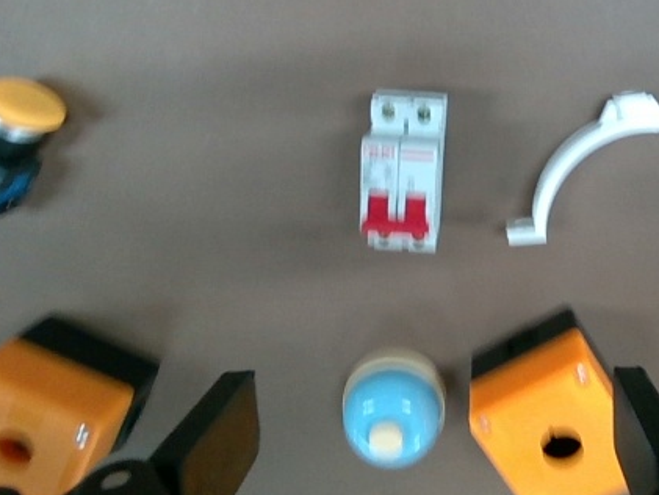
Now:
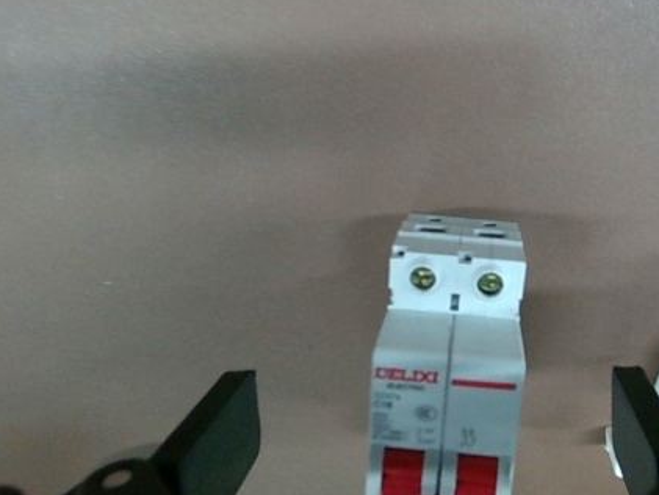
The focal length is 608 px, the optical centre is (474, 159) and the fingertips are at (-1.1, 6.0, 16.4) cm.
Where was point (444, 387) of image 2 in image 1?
[398, 155]
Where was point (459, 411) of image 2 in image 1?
[406, 168]
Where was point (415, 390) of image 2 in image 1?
[383, 158]
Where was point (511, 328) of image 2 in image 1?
[435, 135]
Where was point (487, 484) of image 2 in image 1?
[421, 210]
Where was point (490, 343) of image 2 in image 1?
[423, 140]
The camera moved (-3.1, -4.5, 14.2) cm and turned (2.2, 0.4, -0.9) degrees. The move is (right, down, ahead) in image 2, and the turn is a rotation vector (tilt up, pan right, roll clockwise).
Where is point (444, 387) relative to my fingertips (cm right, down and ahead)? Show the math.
Same point in image 1: (398, 155)
Lens distortion: small
Corrected for the turn = (398, 155) rotated by (-2.2, -0.4, 0.9) degrees = (394, 177)
Disparity in y = 177 − 387 = -210 px
Pixels from centre = 177 − 159 = 18 px
Depth = (focal length × move down − pixels from centre × move ahead) / disparity = (608 × (-4.5) − 18 × 14.2) / (-210) = (-2736 − 255.6) / (-210) = -2991.6 / (-210) = 14.2 cm
Right of the camera = (x − centre x) × depth / focal length = (444 − 474) × 14.2 / 608 = -0.7 cm
Down from the camera = (y − centre y) × depth / focal length = (387 − 159) × 14.2 / 608 = 5.3 cm
Offset = (right, down, depth) − fingertips = (-0.7, 5.3, 14.2) − (-1.1, 6.0, 16.4) = (0.4, -0.7, -2.2) cm
Between the fingers? yes
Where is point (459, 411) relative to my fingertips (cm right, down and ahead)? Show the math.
Same point in image 1: (406, 168)
Lens distortion: small
Corrected for the turn = (406, 168) rotated by (-2.2, -0.4, 0.9) degrees = (401, 190)
Disparity in y = 190 − 411 = -221 px
Pixels from centre = 190 − 159 = 31 px
Depth = (focal length × move down − pixels from centre × move ahead) / disparity = (608 × (-4.5) − 31 × 14.2) / (-221) = (-2736 − 440.2) / (-221) = -3176.2 / (-221) = 14.4 cm
Right of the camera = (x − centre x) × depth / focal length = (459 − 474) × 14.4 / 608 = -0.4 cm
Down from the camera = (y − centre y) × depth / focal length = (411 − 159) × 14.4 / 608 = 6.0 cm
Offset = (right, down, depth) − fingertips = (-0.4, 6.0, 14.4) − (-1.1, 6.0, 16.4) = (0.7, 0.0, -2.0) cm
Between the fingers? yes
